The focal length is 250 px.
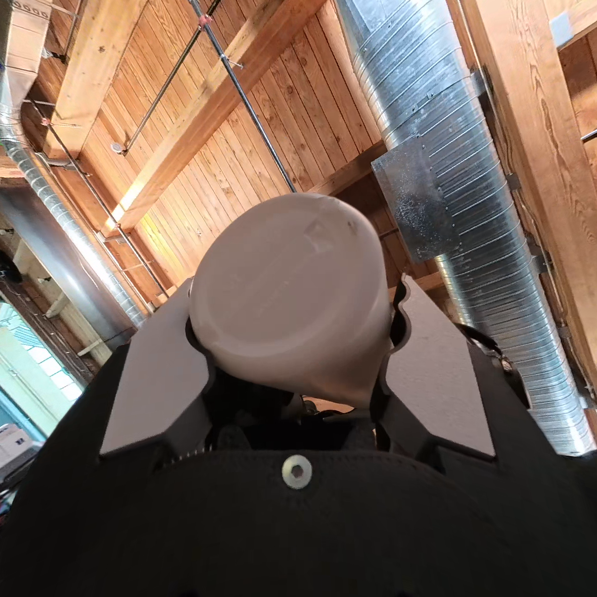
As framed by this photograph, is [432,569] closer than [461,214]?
Yes

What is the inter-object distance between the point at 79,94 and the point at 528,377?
5.216m

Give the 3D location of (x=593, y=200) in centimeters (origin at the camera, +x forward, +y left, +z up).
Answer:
(141.8, -166.8, 55.7)

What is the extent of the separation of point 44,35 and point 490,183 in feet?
13.567

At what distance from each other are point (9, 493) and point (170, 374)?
2473mm

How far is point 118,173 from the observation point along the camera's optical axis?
358.1 centimetres

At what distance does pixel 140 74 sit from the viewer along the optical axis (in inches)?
110.07

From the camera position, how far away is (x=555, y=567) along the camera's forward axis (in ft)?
0.135

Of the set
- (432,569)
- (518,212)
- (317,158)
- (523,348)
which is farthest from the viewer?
(317,158)

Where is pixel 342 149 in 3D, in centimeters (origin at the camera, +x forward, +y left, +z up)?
(231.6, -41.0, 138.2)

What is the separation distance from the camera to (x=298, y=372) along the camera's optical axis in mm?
85

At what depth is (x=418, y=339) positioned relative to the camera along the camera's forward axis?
8.6 centimetres

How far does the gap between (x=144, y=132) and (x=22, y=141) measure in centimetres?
156.9

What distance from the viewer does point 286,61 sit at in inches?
86.62

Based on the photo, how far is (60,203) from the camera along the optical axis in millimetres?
3231

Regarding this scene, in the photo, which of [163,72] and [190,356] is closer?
[190,356]

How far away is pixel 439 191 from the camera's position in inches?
56.70

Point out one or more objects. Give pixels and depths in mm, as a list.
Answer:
- wooden ceiling [200, 135]: 2663 mm
